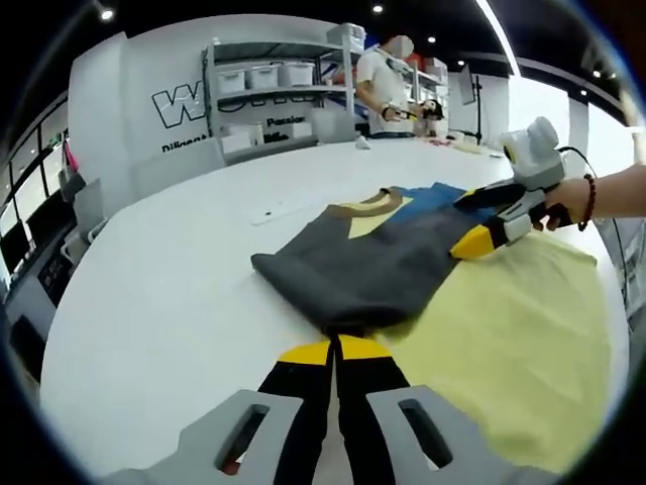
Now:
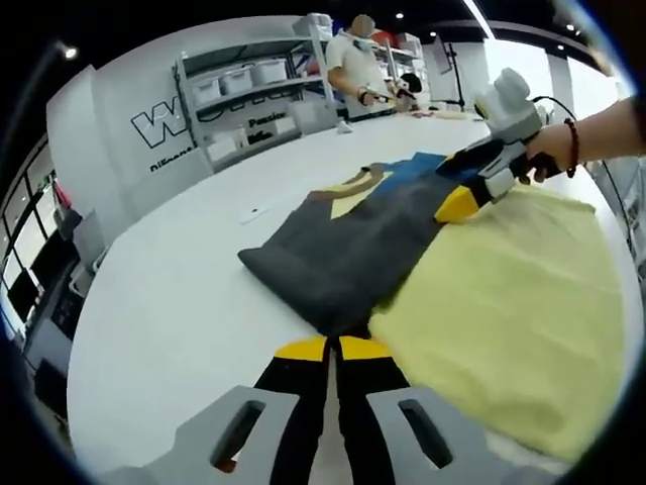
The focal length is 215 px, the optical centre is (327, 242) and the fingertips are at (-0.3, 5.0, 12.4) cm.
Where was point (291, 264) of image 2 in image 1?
[307, 277]
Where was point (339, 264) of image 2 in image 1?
[357, 286]
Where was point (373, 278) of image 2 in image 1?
[391, 307]
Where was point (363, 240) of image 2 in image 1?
[382, 266]
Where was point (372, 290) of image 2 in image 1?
[388, 317]
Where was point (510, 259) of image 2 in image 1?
[517, 302]
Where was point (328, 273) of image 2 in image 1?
[345, 293]
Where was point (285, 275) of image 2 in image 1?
[302, 291]
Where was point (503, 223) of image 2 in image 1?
[512, 267]
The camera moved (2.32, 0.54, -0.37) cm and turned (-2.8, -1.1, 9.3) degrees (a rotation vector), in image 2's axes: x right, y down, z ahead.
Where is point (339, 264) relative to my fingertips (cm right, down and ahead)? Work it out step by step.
Match in image 1: (357, 286)
Lens distortion: small
With the camera's turn undone = (357, 286) rotated by (2.8, 1.1, -9.3) degrees = (367, 270)
Disparity in x = 367 - 339 = 28 px
Pixels from centre = 367 - 327 = 40 px
Depth = (focal length * move right - pixels from centre * move ahead) / disparity = (215 * 2.32 - 40 * (-0.37)) / 28 = (498.8 - (-14.8)) / 28 = 513.6 / 28 = 18.3 cm
Right of the camera = (x - centre x) * depth / focal length = (339 - 327) * 18.3 / 215 = 1.0 cm
Down from the camera = (y - centre y) * depth / focal length = (264 - 242) * 18.3 / 215 = 1.9 cm
From the fingertips = (right, down, depth) - fingertips = (1.0, 1.9, 18.3) - (-0.3, 5.0, 12.4) = (1.3, -3.1, 5.9) cm
Is that point where the fingertips would close? no
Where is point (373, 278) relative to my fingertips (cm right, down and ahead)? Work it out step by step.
Match in image 1: (391, 307)
Lens distortion: too large to triangulate
Depth by eye: about 15.8 cm
Right of the camera = (x - centre x) * depth / focal length = (373 - 327) * 15.8 / 215 = 3.4 cm
Down from the camera = (y - centre y) * depth / focal length = (278 - 242) * 15.8 / 215 = 2.6 cm
From the fingertips = (right, down, depth) - fingertips = (3.4, 2.6, 15.8) - (-0.3, 5.0, 12.4) = (3.7, -2.4, 3.4) cm
Is that point where the fingertips would close? no
